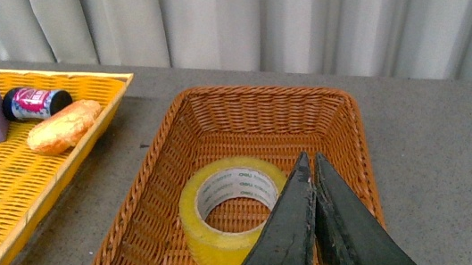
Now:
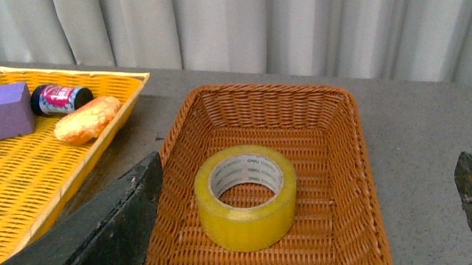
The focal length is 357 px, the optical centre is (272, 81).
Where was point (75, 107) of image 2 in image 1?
[51, 112]
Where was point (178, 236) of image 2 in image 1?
[162, 261]
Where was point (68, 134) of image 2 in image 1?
[41, 144]
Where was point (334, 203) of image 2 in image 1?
hidden
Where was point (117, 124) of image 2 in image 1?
[96, 132]
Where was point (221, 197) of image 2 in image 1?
[210, 215]
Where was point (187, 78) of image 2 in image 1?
[176, 76]
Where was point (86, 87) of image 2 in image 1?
[63, 90]
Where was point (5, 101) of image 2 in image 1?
out of view
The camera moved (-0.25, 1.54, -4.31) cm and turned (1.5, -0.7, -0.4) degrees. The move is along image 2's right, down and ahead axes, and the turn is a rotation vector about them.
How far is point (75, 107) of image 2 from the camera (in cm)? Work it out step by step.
Match in image 1: (51, 112)
Lens distortion: small
Without the rotation = (51, 112) rotated by (-1.5, 0.7, 0.4) degrees = (56, 120)
Disparity in x = 56 − 75 = -19 px
Pixels from centre = 56 − 272 = -216 px
Depth = (focal length × move right − pixels from centre × move ahead) ÷ disparity = (357 × (-0.25) − (-216) × (-4.31)) ÷ (-19) = (-89.25 − 930.96) ÷ (-19) = -1020.21 ÷ (-19) = 53.7 cm
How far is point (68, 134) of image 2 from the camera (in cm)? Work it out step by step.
Match in image 1: (41, 144)
Lens distortion: small
Without the rotation = (41, 144) rotated by (-1.5, 0.7, 0.4) degrees = (46, 152)
Disparity in x = 46 − 68 = -22 px
Pixels from centre = 46 − 272 = -226 px
Depth = (focal length × move right − pixels from centre × move ahead) ÷ disparity = (357 × (-0.25) − (-226) × (-4.31)) ÷ (-22) = (-89.25 − 974.06) ÷ (-22) = -1063.31 ÷ (-22) = 48.3 cm
